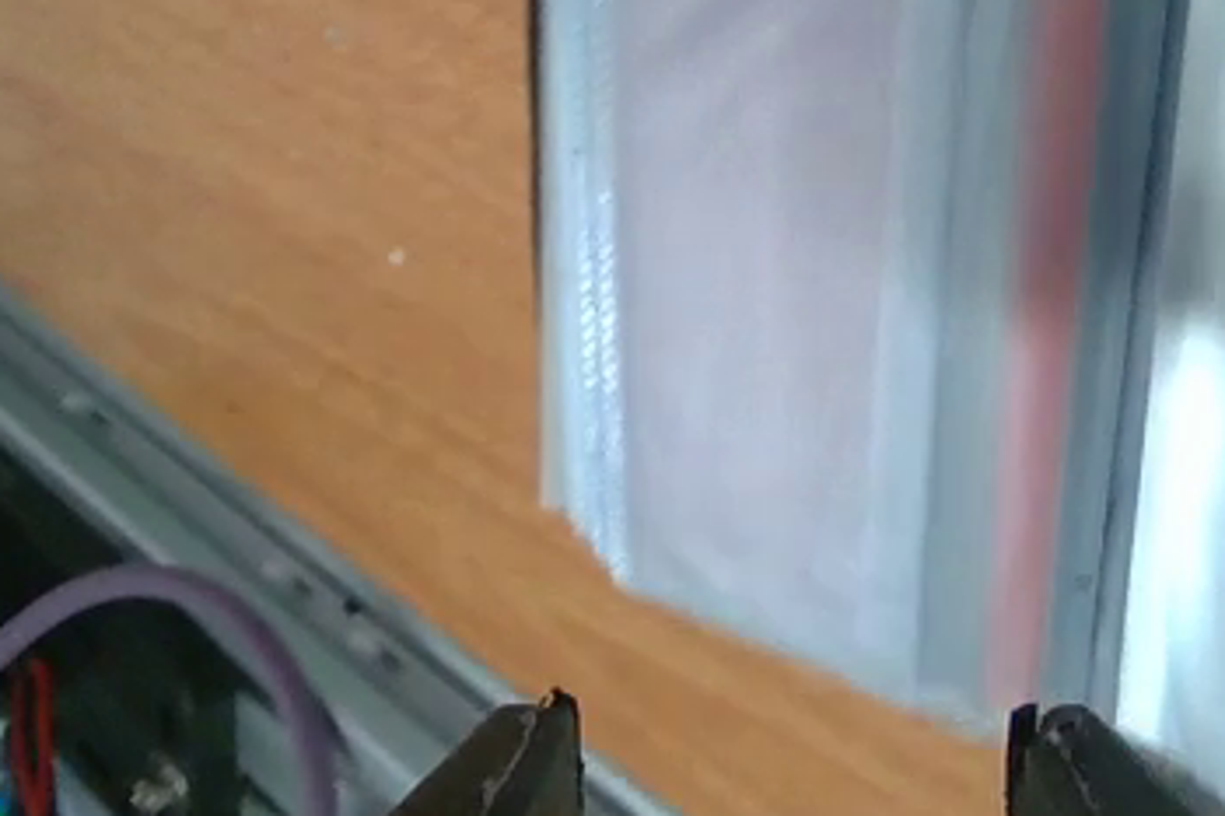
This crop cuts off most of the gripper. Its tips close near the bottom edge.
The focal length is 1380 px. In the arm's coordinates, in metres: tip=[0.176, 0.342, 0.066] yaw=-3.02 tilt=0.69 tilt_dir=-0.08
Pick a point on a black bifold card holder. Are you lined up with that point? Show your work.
Black bifold card holder: at (1219, 232)
Going straight down, the gripper lands at: (1117, 521)
Error right in the picture ≈ 0.008 m
Error up in the picture ≈ 0.030 m
Picture right, in the arm's axes = (cos(yaw), sin(yaw)) = (cos(-3.02), sin(-3.02)) = (-0.993, -0.121)
Picture up, in the arm's axes = (-sin(yaw), cos(yaw)) = (0.121, -0.993)
Move = error right × picture right + error up × picture up = 0.008 × (-0.993, -0.121) + 0.030 × (0.121, -0.993) = (-0.004, -0.031) m
Goal = tip + move = (0.176, 0.342) + (-0.004, -0.031) = (0.172, 0.311) m
Length of the move = √((-0.004)² + (-0.031)²) = 0.031 m
Lined up (within 0.02 m)? 0.031 ≥ 0.02, so no
